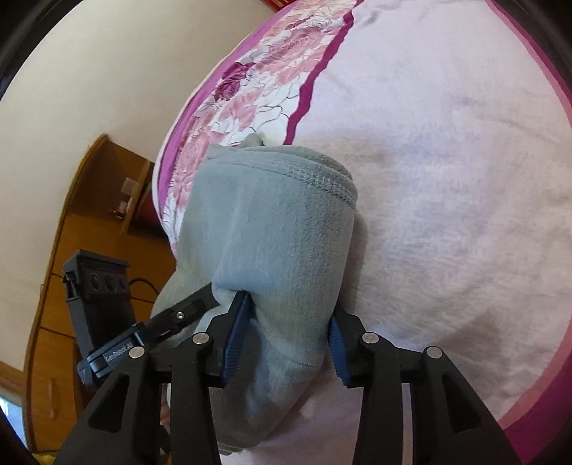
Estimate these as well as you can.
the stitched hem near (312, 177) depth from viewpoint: 8.9 cm
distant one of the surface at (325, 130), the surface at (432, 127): the surface at (325, 130)
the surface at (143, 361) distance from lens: 5.7 cm
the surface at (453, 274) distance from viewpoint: 7.2 cm
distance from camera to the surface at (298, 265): 9.1 cm
